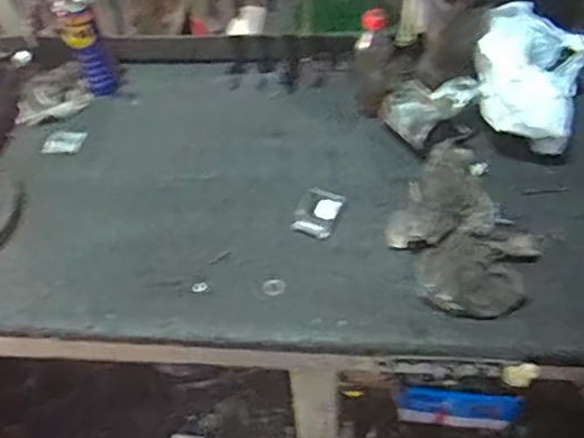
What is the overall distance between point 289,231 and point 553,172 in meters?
0.41

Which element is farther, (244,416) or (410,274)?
(244,416)

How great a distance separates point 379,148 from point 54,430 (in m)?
0.93

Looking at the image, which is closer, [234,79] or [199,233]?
[199,233]

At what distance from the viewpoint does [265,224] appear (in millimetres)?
987

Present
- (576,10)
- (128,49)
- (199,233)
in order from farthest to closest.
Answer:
(128,49)
(576,10)
(199,233)

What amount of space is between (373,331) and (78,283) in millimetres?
437

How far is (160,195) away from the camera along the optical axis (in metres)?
1.04

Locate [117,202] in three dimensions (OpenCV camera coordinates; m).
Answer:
(-0.287, -0.027, 1.042)

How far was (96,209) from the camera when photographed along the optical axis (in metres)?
1.03

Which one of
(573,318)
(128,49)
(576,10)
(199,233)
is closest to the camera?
(573,318)

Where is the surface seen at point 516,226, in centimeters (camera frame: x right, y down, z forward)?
(32.5, 1.1, 94.7)

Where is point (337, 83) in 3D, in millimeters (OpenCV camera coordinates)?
(80, -238, 1130)

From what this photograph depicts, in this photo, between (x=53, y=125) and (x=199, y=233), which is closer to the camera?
(x=199, y=233)

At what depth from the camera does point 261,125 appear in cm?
111.2

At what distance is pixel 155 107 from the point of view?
46.21 inches

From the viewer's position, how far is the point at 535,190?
999 millimetres

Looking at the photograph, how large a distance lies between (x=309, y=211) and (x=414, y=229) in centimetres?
16.1

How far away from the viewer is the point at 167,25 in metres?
1.49

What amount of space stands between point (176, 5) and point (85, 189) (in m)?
0.64

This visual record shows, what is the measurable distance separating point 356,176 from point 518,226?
0.25m

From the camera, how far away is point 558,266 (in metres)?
0.89

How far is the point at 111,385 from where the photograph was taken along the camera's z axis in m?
1.37
